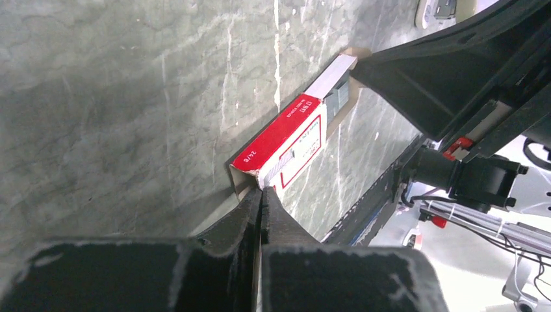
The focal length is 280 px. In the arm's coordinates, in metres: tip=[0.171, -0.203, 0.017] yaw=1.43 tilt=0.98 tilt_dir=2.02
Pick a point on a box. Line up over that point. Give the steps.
Box: pixel (278, 156)
Spot straight below the gripper: (242, 181)
Error right in the picture ≈ 0.011 m
Error up in the picture ≈ 0.017 m
Picture right, in the arm's axes = (cos(yaw), sin(yaw)) = (cos(1.43), sin(1.43)) = (0.140, 0.990)
Picture up, in the arm's axes = (-sin(yaw), cos(yaw)) = (-0.990, 0.140)
Move = error right × picture right + error up × picture up = 0.011 × (0.140, 0.990) + 0.017 × (-0.990, 0.140) = (-0.015, 0.013) m
Target = tip + move = (0.171, -0.203) + (-0.015, 0.013) = (0.156, -0.190) m
Length of the move = √((-0.015)² + 0.013²) = 0.01985 m
Lined up to begin with (within 0.02 m)? 0.01985 < 0.02, so yes
